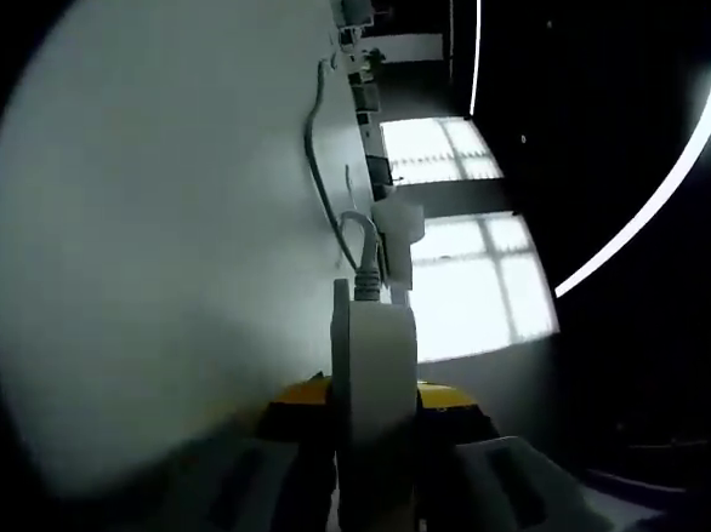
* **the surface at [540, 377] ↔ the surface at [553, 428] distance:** 31.7 inches
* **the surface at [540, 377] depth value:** 90.3 inches
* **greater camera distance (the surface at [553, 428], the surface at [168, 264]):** The surface at [553, 428]
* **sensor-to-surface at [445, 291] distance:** 115.7 inches
